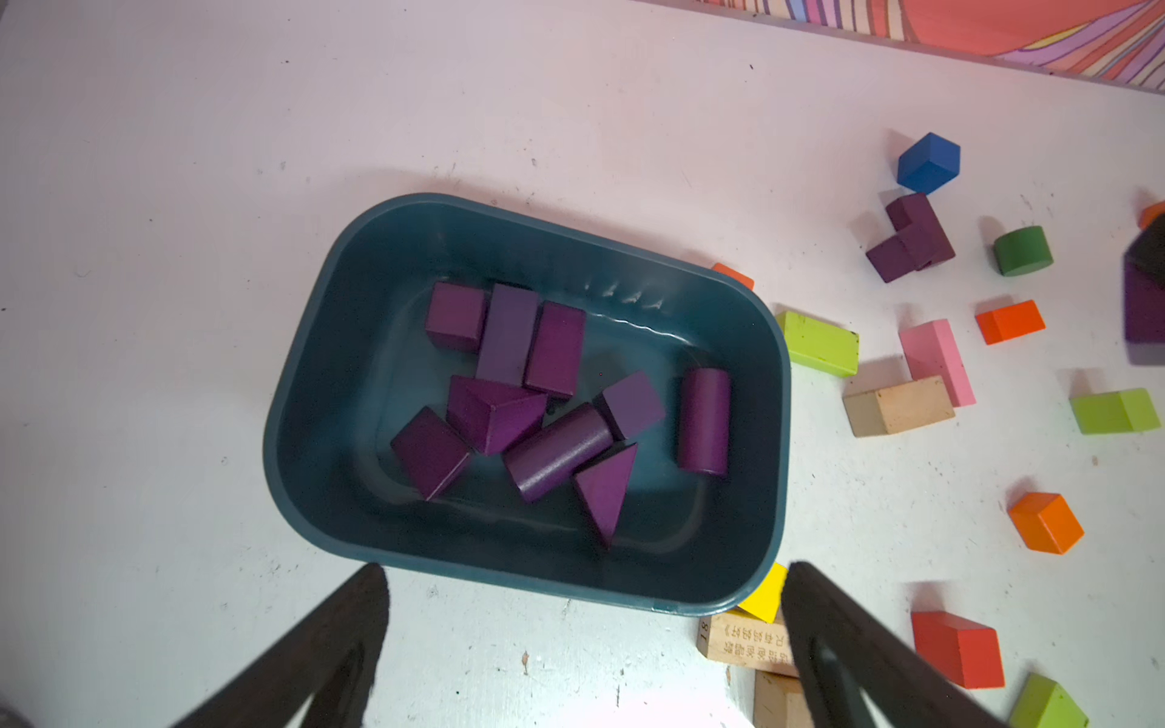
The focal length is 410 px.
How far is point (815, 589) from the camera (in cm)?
8.3
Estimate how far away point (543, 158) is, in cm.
30.4
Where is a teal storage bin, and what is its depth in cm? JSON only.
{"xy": [756, 504], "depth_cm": 21.9}
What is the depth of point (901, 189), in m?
0.365
